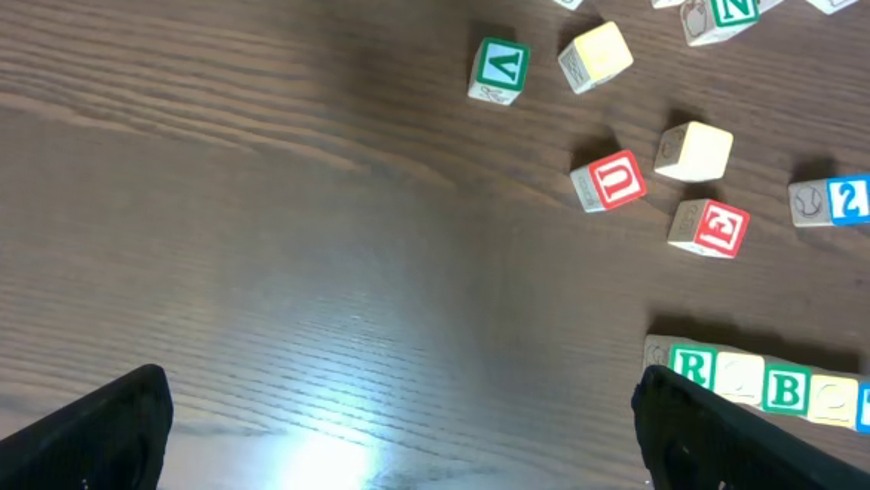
### Gripper frame: the yellow block near (832, 407)'s up/down offset from the tool axis? Answer in a sentence.
In the end effector frame, the vertical misalignment between the approach axis and the yellow block near (832, 407) is 161 mm down.

### Left or right: where is the yellow block near (832, 407) relative to the jaws? Answer in a sentence.
For alignment with the yellow block near (832, 407), the direction of travel is right.

### Along the approach axis only, how far from the fingertips to the yellow block near (832, 407)? Answer in a sentence.
The approach-axis offset between the TCP and the yellow block near (832, 407) is 146 mm.

